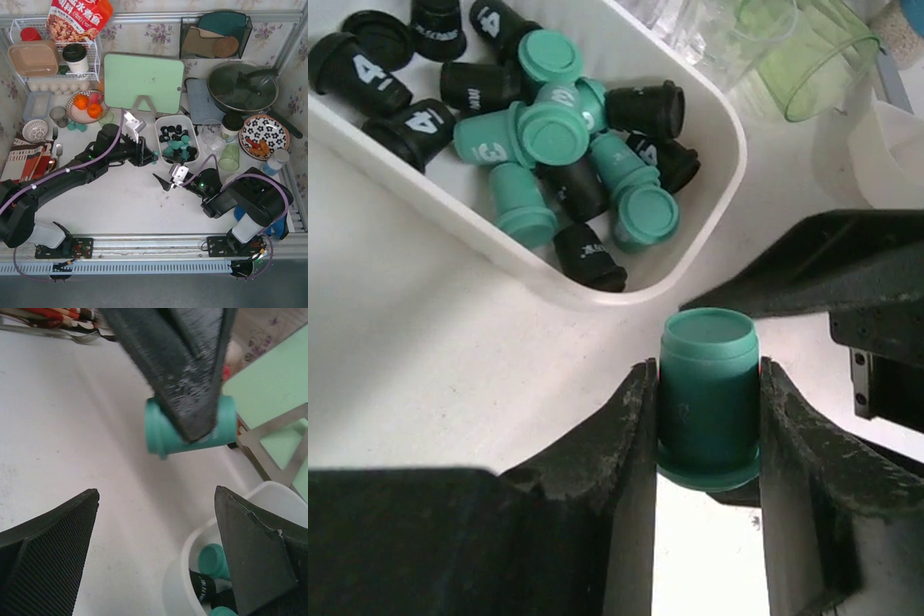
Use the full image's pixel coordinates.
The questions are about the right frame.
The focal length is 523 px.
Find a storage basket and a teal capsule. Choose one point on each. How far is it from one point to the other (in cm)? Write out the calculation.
Storage basket: pixel (725, 148), depth ≈ 32.0 cm
Teal capsule: pixel (709, 367), depth ≈ 12.1 cm
Difference in the image plane ≈ 11.4 cm
Depth difference = 32.0 - 12.1 = 19.9 cm
Straight-line distance = √(difference in the image plane² + depth difference²) = √(11.4² + 19.9²) = 22.9 cm
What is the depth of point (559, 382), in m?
0.294
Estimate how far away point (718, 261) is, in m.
0.358
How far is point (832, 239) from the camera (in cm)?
19.5
